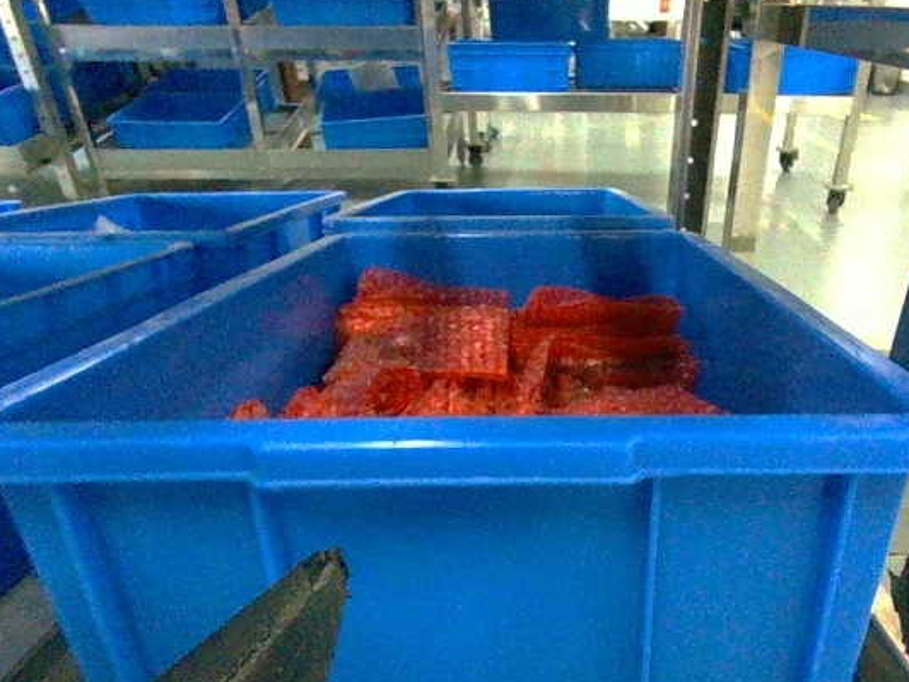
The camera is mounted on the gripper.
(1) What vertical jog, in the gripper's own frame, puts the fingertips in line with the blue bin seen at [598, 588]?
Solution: down 4 inches
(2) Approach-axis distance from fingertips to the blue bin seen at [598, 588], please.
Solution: 4 inches
